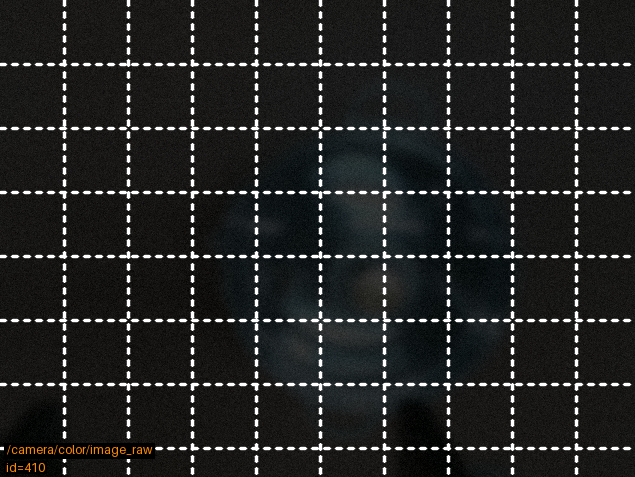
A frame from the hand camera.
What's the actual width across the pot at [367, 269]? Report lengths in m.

0.243

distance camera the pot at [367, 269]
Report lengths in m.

0.421

